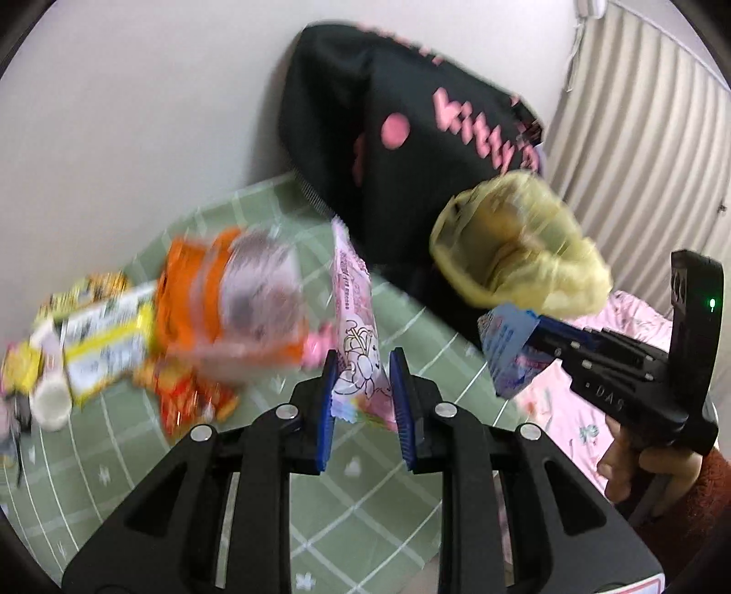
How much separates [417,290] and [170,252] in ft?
1.11

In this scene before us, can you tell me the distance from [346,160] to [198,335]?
0.26 meters

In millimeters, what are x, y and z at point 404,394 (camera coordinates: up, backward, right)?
(-33, -85, 13)

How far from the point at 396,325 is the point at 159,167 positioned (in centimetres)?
31.1

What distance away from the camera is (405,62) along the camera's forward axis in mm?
281

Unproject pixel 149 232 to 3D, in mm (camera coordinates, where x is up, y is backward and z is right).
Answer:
(69, -249, -245)

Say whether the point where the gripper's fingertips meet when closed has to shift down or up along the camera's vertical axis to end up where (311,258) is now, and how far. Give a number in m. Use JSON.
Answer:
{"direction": "up", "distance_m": 0.071}

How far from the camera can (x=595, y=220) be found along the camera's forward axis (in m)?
1.43

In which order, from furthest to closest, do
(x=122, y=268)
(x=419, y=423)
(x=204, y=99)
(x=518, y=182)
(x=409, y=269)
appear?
1. (x=409, y=269)
2. (x=518, y=182)
3. (x=122, y=268)
4. (x=204, y=99)
5. (x=419, y=423)

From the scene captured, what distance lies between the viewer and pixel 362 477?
189mm

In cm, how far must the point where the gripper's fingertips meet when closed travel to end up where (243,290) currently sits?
12.8

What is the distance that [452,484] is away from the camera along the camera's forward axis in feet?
0.17

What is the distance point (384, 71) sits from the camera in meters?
0.26

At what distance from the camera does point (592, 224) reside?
1453mm

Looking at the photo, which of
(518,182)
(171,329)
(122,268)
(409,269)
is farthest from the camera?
(409,269)

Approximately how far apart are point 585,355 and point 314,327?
0.24 metres

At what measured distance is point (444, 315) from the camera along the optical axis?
404 mm

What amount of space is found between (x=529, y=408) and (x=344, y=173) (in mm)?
499

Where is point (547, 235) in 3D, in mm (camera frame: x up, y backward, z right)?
(84, -346, 273)

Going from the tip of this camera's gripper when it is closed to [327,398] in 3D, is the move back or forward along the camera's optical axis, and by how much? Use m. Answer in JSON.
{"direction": "back", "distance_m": 0.046}

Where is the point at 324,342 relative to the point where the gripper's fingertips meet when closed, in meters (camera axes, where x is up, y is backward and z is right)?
(-0.010, -0.121, -0.035)

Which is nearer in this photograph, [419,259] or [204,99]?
[204,99]

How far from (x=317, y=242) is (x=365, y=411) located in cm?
22.7

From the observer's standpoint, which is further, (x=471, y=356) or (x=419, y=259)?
(x=419, y=259)

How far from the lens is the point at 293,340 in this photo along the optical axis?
0.20m

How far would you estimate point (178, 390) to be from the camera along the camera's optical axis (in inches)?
7.17

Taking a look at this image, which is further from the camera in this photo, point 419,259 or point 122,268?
point 419,259
